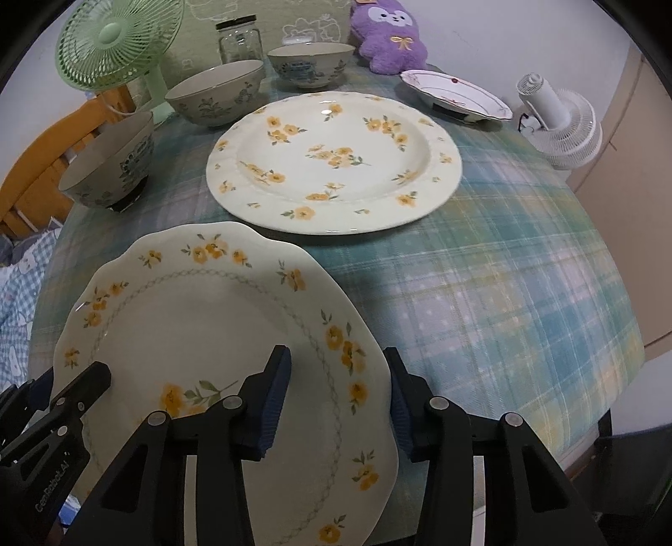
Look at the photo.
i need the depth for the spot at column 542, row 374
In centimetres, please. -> Depth: 12.9 cm.
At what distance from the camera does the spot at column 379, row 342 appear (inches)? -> About 5.7 in.
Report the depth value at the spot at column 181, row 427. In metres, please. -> Around 0.066 m.
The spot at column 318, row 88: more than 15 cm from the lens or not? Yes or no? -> yes
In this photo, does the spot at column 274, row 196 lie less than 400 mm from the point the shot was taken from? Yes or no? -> yes
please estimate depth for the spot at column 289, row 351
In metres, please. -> Around 0.115 m.
